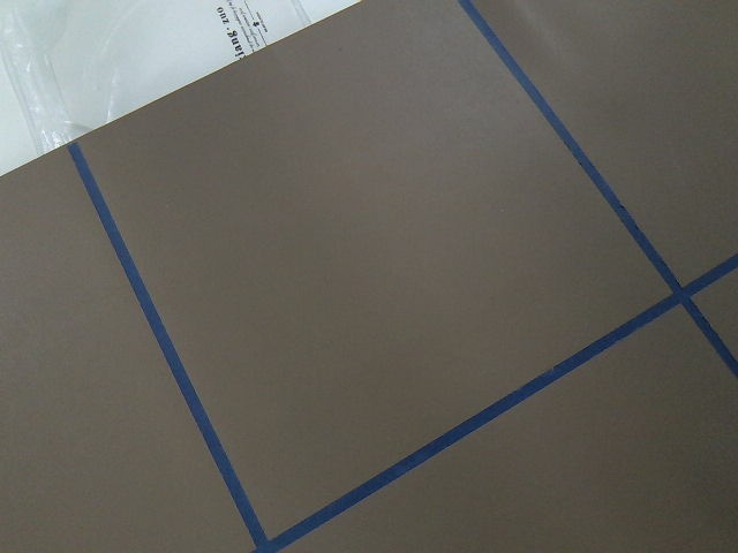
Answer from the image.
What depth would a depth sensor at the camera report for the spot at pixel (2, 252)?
0.469 m
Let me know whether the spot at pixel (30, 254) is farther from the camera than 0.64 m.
No
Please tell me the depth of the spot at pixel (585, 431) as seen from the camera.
0.428 m
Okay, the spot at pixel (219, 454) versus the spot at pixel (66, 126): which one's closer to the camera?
The spot at pixel (219, 454)
